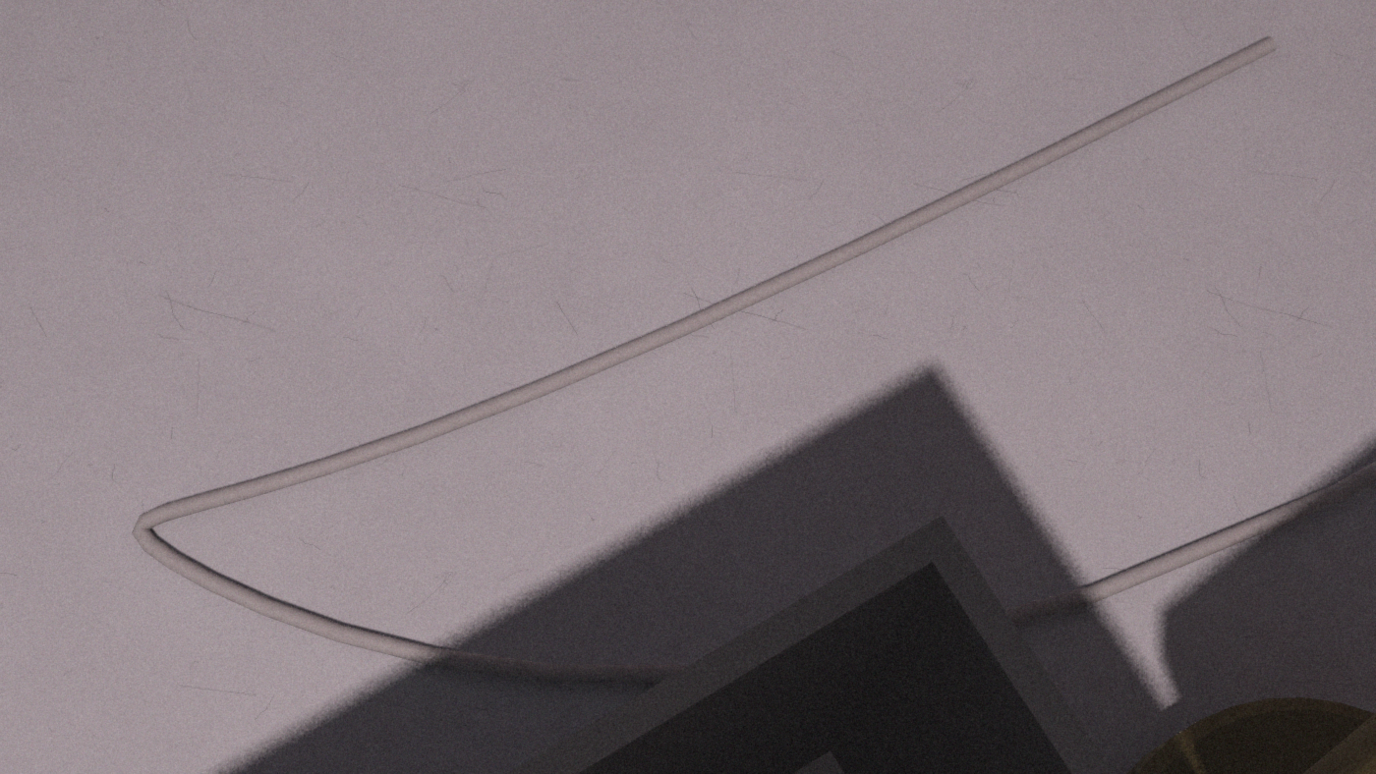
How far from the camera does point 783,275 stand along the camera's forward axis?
1.857 feet

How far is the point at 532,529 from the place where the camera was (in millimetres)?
544

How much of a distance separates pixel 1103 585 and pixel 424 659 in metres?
0.195

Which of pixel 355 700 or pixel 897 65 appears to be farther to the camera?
pixel 897 65

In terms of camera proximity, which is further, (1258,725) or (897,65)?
(897,65)

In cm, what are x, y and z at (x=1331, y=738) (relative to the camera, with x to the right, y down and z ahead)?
(17.0, 9.3, 49.0)

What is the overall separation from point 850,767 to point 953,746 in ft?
0.439

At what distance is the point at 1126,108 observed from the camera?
1.923 ft

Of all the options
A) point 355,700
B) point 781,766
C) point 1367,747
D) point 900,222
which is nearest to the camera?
point 1367,747

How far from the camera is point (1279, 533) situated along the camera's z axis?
545 mm

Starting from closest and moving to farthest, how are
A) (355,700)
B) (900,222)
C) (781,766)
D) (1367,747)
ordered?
(1367,747) → (781,766) → (355,700) → (900,222)

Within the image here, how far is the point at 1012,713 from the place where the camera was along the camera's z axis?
1.045 ft

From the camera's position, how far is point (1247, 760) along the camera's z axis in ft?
1.602

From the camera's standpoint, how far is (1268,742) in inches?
19.29

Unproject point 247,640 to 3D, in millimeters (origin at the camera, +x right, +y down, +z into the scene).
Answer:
(-126, 73, 532)

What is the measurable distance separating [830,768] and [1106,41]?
0.825ft

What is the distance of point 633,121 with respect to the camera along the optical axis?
0.588 meters

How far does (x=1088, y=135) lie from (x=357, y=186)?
230mm

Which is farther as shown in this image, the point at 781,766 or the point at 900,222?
the point at 900,222

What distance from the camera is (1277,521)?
54.1 centimetres

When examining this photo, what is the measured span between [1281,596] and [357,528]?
0.270 metres

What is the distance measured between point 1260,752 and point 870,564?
22.1cm

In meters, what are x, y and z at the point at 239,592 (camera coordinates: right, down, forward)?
(-0.128, 0.059, 0.532)
